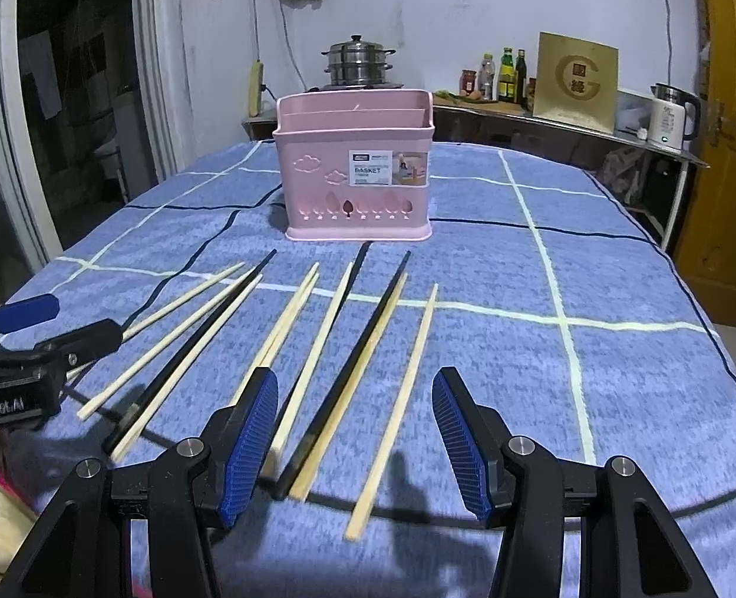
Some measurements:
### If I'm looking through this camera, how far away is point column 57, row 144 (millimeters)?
2113 millimeters

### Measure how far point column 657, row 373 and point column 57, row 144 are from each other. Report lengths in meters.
3.80 meters

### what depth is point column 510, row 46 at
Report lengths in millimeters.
1210 millimeters

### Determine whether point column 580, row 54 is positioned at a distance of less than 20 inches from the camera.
No

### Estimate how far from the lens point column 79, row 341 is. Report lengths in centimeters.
13 centimeters

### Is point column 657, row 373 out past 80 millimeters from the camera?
Yes

